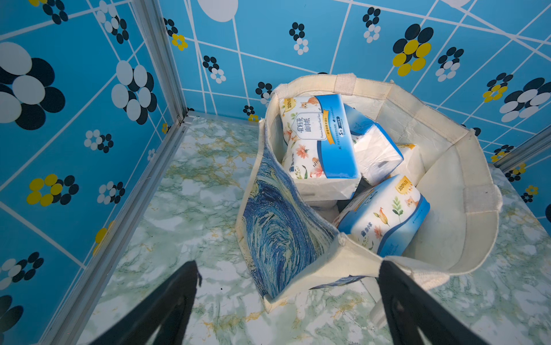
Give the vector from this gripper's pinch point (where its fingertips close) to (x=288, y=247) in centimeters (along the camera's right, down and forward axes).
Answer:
(0.5, 5.6, 16.3)

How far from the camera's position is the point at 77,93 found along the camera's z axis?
326mm

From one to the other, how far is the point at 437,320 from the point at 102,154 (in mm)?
533

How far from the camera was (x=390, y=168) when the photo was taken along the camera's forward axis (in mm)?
311

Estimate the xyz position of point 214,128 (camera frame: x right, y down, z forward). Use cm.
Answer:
(-21.3, -9.5, 58.7)

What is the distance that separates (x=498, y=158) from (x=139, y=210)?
1226 mm

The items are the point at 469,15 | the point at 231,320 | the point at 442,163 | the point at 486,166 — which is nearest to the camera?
the point at 486,166

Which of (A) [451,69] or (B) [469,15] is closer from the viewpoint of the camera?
(B) [469,15]

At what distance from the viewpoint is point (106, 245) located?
39.8 cm

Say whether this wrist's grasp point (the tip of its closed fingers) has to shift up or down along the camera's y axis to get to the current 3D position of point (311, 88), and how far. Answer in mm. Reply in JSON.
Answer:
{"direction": "up", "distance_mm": 177}

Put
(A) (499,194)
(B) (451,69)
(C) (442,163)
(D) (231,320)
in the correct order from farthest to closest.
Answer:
(B) (451,69) > (D) (231,320) > (C) (442,163) > (A) (499,194)

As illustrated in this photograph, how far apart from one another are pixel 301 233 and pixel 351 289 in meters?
0.29

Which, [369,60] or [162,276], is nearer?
[162,276]

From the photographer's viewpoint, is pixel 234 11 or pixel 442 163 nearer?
pixel 442 163

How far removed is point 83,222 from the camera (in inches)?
14.22

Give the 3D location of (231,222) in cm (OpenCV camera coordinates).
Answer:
(-11.9, 12.7, 43.5)

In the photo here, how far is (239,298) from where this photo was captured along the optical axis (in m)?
0.36

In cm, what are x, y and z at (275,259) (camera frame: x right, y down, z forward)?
(-1.4, 13.8, 29.3)

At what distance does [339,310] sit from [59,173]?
545 mm

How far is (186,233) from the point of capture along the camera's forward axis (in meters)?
0.40

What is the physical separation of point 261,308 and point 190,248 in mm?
177

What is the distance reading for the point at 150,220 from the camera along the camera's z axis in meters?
0.41

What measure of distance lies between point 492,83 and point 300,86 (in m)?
0.61

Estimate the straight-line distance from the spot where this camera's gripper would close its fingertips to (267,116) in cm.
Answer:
18.4

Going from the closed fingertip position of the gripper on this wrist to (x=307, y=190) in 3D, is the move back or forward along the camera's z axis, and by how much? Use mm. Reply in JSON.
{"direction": "forward", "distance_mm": 145}

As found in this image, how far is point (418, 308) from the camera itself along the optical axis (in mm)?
69

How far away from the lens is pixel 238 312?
1.144 ft
